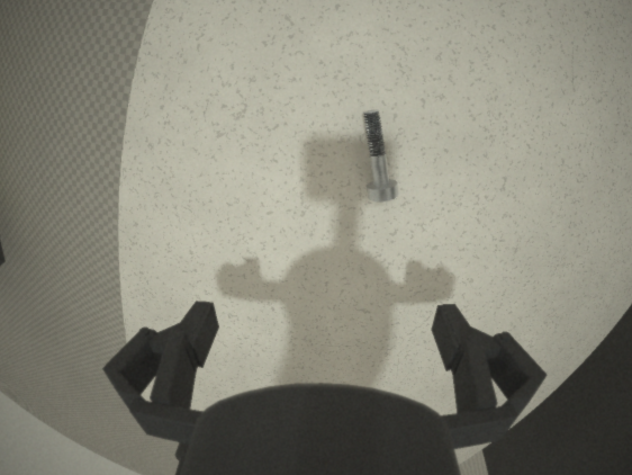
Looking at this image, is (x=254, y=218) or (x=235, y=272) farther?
(x=235, y=272)

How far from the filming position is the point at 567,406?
0.37 metres

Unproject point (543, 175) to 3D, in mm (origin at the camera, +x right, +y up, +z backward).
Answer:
(160, 45, -179)

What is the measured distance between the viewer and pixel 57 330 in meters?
1.47

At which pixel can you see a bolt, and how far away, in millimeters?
[378, 161], 173 millimeters

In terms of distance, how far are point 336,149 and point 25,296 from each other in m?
2.25

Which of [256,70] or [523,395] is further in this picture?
[256,70]

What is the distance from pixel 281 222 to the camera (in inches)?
8.29

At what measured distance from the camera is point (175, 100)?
0.17m

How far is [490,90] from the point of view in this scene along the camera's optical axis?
0.520 feet

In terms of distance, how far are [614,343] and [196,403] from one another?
637 millimetres

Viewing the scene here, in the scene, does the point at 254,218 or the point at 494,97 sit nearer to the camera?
the point at 494,97

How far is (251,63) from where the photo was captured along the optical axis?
0.16 m

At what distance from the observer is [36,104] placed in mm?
846

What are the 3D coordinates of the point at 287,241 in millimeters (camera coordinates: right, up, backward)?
(-20, -3, -217)

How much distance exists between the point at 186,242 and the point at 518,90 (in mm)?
254

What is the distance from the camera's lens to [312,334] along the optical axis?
10.13 inches

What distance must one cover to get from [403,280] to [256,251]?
10.9 cm
